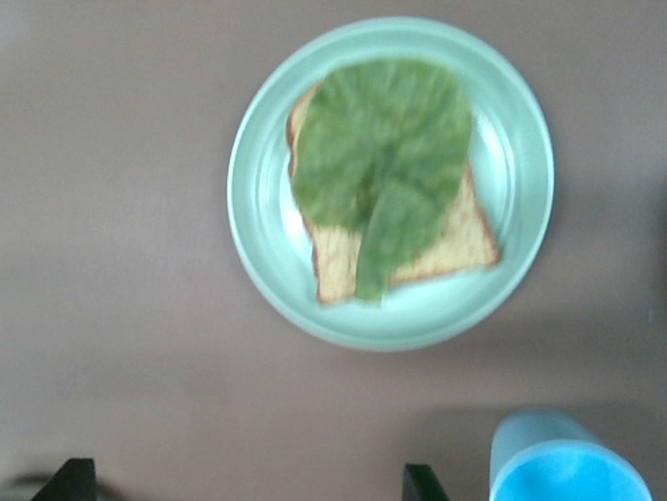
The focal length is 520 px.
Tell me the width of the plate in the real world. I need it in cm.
Something like 19.8 cm.
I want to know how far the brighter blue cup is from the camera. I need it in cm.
It's 32.8 cm away.
